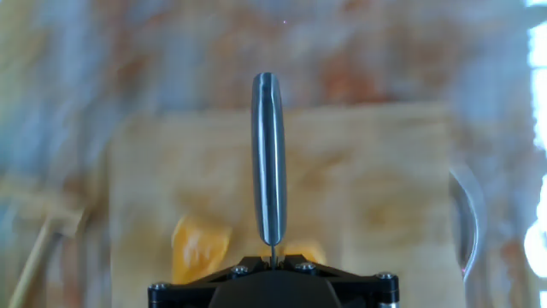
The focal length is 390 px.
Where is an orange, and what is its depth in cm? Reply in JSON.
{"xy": [200, 239], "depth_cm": 35.6}
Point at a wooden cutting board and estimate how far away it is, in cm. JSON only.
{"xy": [369, 204], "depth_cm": 37.8}
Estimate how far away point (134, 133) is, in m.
0.381
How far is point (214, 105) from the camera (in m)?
0.402
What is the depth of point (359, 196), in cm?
37.9
